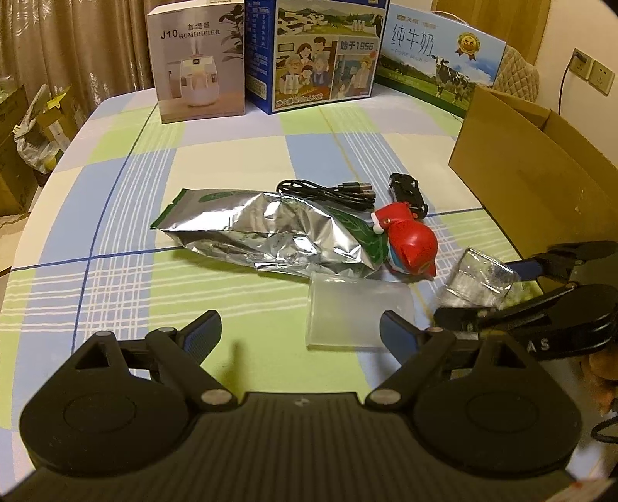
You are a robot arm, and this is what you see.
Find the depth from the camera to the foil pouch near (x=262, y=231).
Roughly 21.9 cm
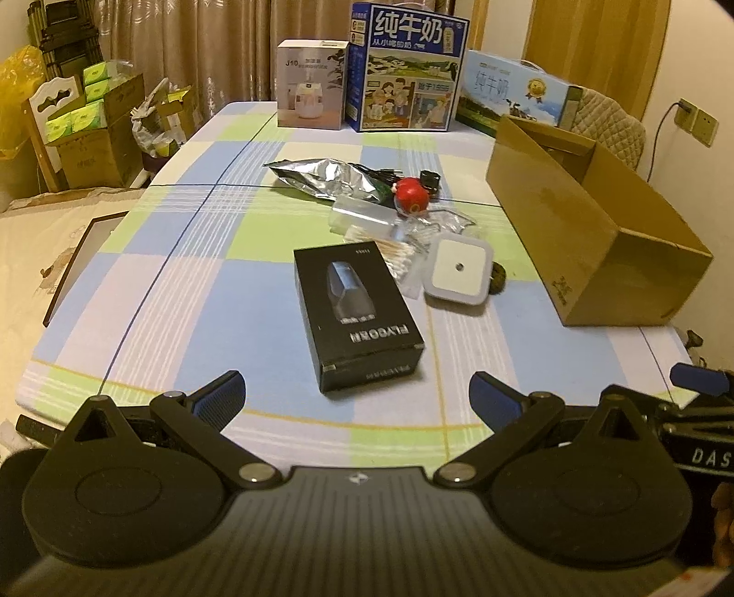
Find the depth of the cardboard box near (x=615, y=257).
Roughly 25.4 cm
